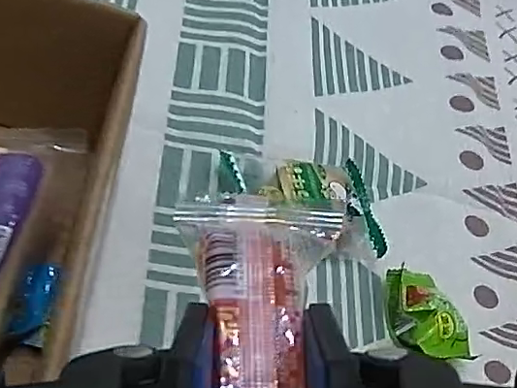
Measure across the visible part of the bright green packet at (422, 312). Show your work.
Physical size ≈ 3.6 cm
Opposite edges: (386, 315), (458, 311)
Size in the image = √((458 - 386)² + (315 - 311)²) = 72 px
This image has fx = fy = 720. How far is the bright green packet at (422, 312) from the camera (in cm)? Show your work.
Distance from the camera = focal length · physical size / size in the image = 720 · 3.6 / 72 = 36.0 cm
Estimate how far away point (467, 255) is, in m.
0.393
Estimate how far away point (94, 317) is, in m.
0.301
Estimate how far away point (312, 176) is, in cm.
36.6
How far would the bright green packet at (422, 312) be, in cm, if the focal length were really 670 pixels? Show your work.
Distance from the camera = focal length · physical size / size in the image = 670 · 3.6 / 72 = 33.5 cm
